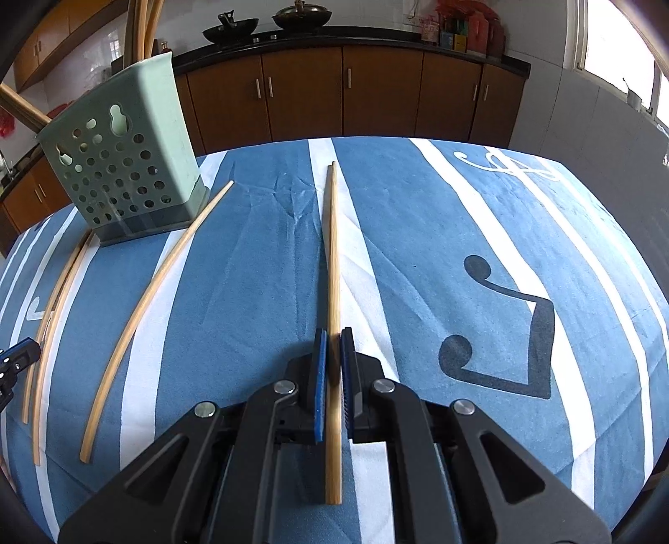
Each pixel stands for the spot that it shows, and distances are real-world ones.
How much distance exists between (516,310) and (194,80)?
1.38 meters

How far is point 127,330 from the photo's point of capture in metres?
0.12

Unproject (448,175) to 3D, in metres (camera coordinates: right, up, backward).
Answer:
(0.117, 0.099, -0.235)

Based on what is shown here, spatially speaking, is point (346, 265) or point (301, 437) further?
point (346, 265)

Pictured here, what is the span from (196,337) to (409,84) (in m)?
1.38

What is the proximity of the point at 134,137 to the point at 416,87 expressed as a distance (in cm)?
134.5

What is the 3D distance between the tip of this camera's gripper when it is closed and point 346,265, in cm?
5.0

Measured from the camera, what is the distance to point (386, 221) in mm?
185

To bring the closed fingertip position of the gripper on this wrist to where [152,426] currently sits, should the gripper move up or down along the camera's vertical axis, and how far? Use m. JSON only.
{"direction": "down", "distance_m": 0.045}

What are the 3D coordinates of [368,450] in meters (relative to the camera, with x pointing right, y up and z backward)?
(0.015, -0.078, -0.093)

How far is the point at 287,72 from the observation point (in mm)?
905

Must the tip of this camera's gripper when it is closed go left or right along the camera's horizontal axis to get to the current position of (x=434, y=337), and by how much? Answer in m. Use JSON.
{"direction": "right", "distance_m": 0.052}

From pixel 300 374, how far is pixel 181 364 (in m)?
0.08

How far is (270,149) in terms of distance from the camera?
0.872 ft

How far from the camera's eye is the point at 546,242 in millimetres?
177

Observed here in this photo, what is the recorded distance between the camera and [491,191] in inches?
8.69

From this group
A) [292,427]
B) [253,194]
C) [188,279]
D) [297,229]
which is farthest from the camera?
[253,194]

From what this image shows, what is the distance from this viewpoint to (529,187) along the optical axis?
0.779 ft

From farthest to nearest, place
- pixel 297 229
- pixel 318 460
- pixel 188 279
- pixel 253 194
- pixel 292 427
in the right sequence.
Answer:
1. pixel 253 194
2. pixel 297 229
3. pixel 188 279
4. pixel 318 460
5. pixel 292 427

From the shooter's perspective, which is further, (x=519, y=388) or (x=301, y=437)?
(x=519, y=388)

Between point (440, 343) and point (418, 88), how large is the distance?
4.477 feet

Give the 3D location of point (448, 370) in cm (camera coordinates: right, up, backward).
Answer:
(5.8, -5.0, -11.5)

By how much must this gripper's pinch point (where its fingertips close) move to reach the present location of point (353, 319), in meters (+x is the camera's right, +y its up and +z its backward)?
(0.009, 0.011, -0.005)

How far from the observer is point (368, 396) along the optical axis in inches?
2.92

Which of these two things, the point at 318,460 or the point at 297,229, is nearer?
the point at 318,460

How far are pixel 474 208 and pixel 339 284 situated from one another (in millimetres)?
147

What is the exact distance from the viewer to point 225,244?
171 millimetres
